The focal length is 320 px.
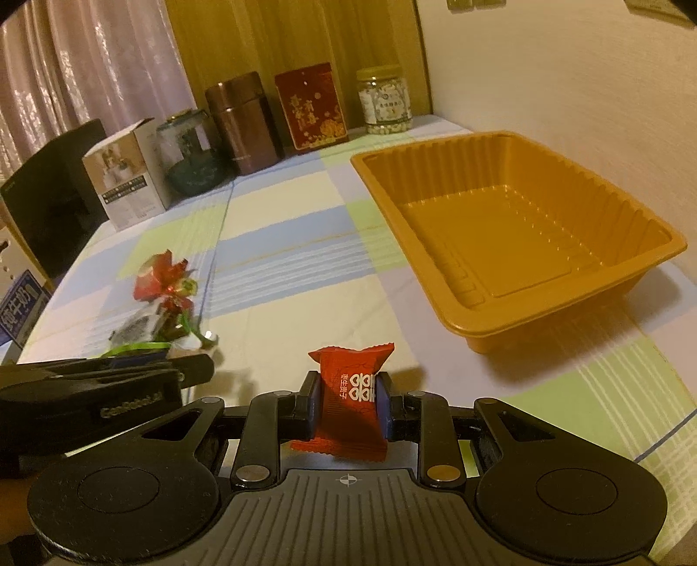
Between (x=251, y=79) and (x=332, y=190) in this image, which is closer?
(x=332, y=190)

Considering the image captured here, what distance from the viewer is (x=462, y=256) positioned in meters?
0.273

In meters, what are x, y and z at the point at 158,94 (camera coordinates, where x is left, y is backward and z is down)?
(0.855, -1.077, -0.942)

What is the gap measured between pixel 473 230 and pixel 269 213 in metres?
0.264

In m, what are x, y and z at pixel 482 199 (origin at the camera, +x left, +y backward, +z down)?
(-0.155, -0.337, -0.117)

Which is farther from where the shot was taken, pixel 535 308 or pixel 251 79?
pixel 251 79

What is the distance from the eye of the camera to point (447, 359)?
0.666 feet

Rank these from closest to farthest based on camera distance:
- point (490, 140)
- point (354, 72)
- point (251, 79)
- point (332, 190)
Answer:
point (490, 140)
point (332, 190)
point (251, 79)
point (354, 72)

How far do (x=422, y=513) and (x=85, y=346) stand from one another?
0.412m

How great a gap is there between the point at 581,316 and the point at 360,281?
0.600 ft

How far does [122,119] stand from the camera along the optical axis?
42.35 inches

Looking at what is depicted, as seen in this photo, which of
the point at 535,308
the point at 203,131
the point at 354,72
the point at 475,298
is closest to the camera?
the point at 535,308

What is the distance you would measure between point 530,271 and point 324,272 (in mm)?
183

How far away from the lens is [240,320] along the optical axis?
10.86 inches

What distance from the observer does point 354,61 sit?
54.8 cm

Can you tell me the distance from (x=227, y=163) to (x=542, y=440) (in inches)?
26.05

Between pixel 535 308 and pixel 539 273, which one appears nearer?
pixel 535 308

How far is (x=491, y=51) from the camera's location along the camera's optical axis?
35.9cm

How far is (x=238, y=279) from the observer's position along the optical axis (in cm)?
32.2

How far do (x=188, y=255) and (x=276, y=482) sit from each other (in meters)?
0.401

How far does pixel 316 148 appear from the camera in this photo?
576 mm

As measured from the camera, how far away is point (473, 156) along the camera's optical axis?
0.333 meters

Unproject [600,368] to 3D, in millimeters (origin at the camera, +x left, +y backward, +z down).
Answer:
(-167, -164, 44)
